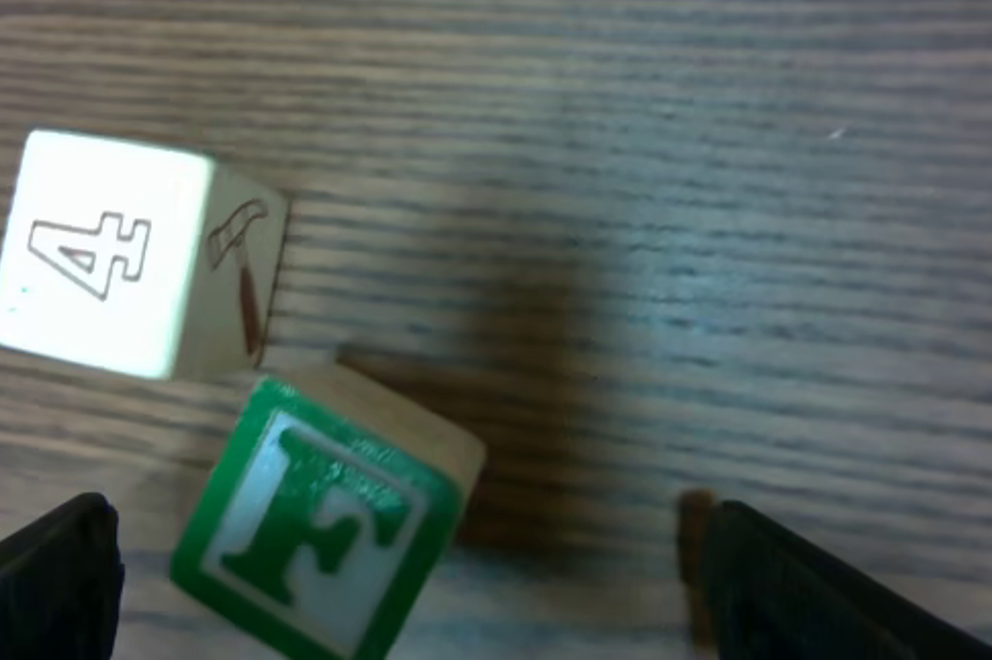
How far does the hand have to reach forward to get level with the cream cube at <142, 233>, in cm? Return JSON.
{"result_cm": 1.1}
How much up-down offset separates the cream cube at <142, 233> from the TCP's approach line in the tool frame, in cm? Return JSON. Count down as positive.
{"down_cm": -4.1}
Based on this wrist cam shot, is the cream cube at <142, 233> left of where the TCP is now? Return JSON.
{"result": true}
